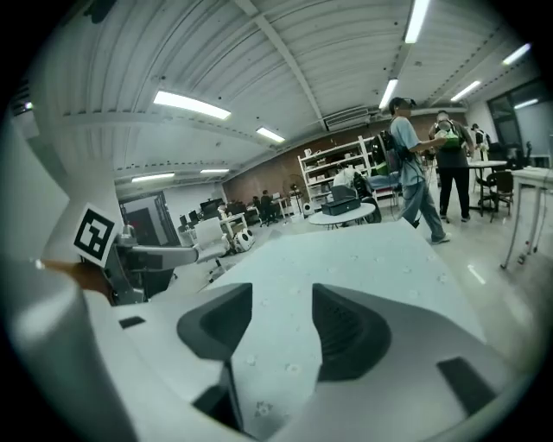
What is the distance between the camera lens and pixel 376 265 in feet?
1.003

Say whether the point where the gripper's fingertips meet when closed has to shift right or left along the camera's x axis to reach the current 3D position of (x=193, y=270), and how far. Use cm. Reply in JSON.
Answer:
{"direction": "left", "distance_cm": 187.6}

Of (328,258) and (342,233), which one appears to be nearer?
(328,258)

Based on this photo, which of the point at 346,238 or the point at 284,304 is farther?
the point at 346,238

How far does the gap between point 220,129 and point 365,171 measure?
4.024 m

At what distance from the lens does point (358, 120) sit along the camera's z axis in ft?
10.015

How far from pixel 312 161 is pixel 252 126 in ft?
7.487

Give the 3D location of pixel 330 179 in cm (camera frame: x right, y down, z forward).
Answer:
(153.0, -128.1, 386.7)

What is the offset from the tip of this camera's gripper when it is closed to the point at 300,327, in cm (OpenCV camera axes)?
(4.4, 16.4, 11.0)

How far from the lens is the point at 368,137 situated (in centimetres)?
334.6

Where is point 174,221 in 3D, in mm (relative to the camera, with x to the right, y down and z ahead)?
(-4377, 68, 4479)

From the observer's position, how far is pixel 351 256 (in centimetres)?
39.0

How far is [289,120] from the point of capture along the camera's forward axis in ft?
10.223

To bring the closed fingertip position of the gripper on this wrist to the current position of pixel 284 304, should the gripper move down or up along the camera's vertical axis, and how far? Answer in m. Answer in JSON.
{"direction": "down", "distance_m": 0.158}

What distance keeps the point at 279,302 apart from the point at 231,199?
668.7 cm

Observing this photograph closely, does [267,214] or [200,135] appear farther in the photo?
[267,214]

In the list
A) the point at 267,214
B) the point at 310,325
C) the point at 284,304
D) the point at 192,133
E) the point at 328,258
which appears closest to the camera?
the point at 310,325

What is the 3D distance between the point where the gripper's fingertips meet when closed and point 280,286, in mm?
299

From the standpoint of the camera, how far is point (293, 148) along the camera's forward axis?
4574mm

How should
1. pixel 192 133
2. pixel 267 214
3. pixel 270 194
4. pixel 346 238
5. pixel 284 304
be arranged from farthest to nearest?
pixel 270 194 > pixel 267 214 > pixel 192 133 > pixel 346 238 > pixel 284 304

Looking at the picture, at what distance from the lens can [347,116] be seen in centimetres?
293.0

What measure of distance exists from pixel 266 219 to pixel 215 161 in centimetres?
294.5

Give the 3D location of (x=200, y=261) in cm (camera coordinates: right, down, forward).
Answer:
(-116.7, 59.2, 164.2)

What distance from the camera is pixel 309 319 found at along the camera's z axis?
229 millimetres

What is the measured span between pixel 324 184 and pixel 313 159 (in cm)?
96.8

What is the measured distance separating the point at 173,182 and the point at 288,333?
613.4 centimetres

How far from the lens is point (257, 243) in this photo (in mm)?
3066
